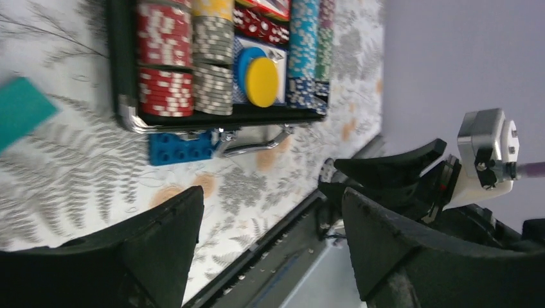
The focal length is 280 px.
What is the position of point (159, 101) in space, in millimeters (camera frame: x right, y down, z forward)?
(-80, -39, 193)

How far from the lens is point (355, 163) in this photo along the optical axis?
321 mm

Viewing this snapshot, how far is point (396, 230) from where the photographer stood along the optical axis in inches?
3.33

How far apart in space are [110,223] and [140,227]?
16.1 centimetres

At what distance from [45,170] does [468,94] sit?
2.529 ft

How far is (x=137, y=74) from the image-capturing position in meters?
0.19

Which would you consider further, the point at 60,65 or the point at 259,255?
the point at 259,255

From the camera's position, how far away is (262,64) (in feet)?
0.91

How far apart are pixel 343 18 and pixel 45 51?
0.46 meters

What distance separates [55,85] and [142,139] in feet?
0.23

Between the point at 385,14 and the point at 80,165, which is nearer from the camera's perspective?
the point at 80,165

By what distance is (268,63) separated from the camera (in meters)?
0.28

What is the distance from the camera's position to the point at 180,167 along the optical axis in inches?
10.42

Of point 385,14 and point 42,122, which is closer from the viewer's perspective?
point 42,122

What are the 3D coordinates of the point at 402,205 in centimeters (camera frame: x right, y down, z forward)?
(11.2, 4.2, 23.9)

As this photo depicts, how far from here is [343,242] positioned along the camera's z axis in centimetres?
63.0

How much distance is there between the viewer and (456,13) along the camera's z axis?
593mm
